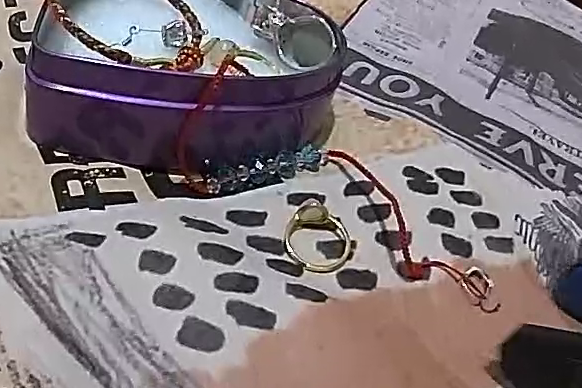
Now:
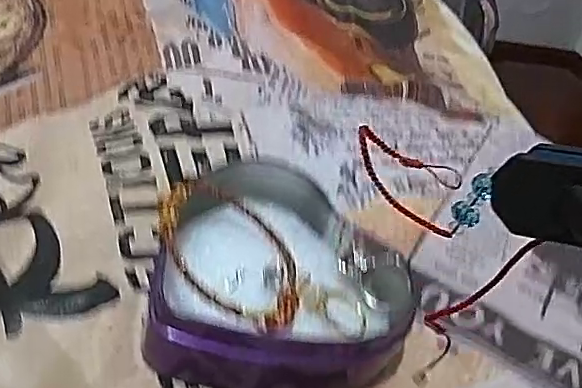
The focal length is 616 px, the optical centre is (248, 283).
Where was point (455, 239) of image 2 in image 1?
[387, 22]
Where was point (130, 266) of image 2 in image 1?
[19, 44]
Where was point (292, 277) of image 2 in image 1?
[197, 38]
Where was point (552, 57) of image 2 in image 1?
out of view
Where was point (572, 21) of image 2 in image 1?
out of view
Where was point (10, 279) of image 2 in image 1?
out of view
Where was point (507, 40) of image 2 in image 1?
out of view
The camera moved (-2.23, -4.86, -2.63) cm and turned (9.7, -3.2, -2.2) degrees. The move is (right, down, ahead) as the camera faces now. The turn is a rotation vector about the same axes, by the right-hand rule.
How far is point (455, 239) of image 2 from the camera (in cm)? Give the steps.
In image 1: (387, 22)
Lens distortion: too large to triangulate
Depth by eye ≈ 29.6 cm
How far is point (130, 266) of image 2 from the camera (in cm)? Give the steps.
In image 1: (19, 44)
Lens distortion: too large to triangulate
Depth by eye ≈ 24.4 cm
